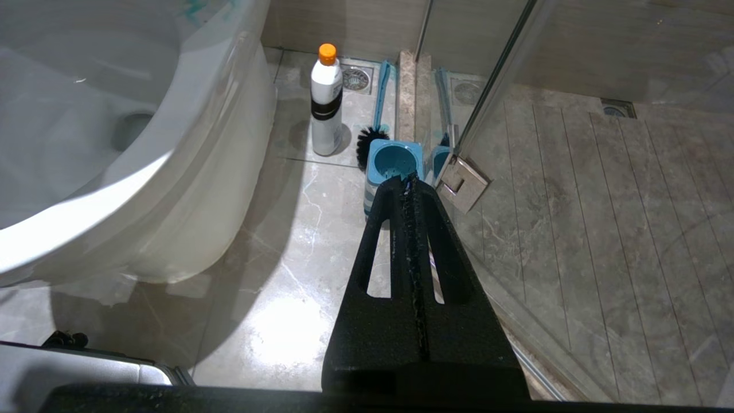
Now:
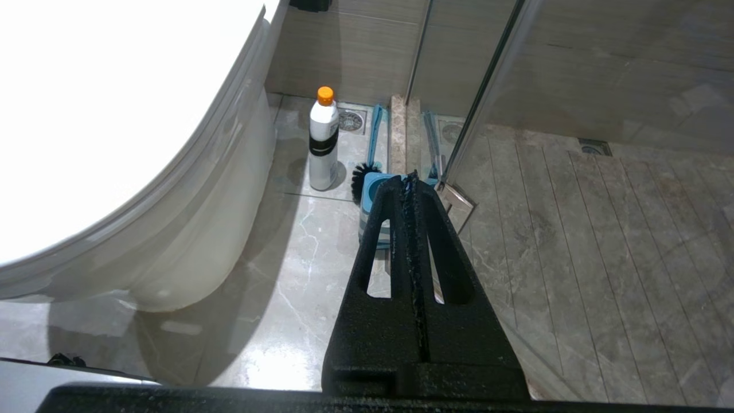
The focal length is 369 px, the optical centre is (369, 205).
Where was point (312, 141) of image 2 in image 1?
[314, 104]
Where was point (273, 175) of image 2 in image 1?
[273, 139]
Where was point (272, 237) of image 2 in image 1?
[273, 205]
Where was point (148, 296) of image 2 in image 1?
[147, 269]
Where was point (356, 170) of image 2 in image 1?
[362, 134]
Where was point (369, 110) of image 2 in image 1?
[376, 67]
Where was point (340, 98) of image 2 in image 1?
[345, 54]
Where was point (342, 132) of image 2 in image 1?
[346, 91]
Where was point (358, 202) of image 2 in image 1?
[363, 168]
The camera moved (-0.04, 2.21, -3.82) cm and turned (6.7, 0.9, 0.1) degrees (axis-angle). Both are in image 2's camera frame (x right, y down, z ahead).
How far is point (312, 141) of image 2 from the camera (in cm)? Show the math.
In image 1: (314, 104)
Lens distortion: small
Without the rotation = (314, 104) rotated by (-6.7, -0.9, -0.1) degrees = (309, 149)
Disparity in y = 149 - 141 = 8 px, too small to triangulate
Estimated depth ~ 80.1 cm
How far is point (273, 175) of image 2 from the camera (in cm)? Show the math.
In image 1: (273, 139)
Lens distortion: small
Without the rotation = (273, 139) rotated by (-6.7, -0.9, -0.1) degrees = (268, 183)
Disparity in y = 183 - 175 = 8 px, too small to triangulate
Estimated depth ~ 92.0 cm
